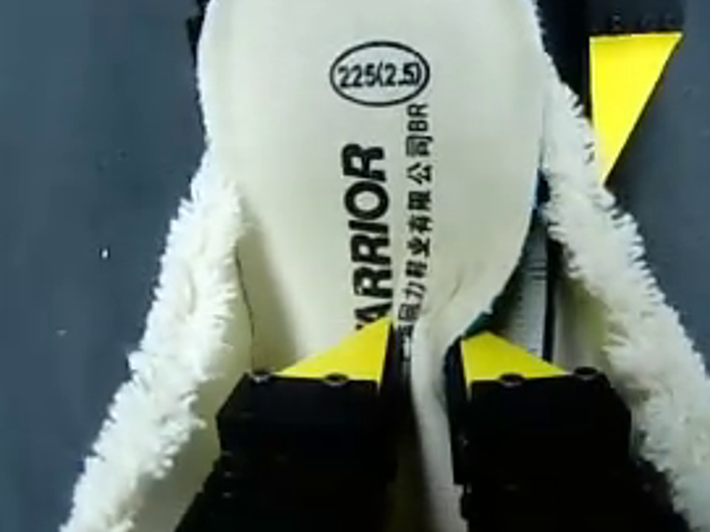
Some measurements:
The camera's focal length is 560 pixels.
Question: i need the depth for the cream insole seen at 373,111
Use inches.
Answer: ~3.3 inches

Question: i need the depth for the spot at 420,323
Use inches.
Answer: ~3.8 inches

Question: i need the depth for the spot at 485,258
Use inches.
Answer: ~3.5 inches

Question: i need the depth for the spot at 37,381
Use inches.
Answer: ~6.9 inches

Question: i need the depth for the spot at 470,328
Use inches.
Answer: ~3.7 inches

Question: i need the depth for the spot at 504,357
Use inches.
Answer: ~3.3 inches

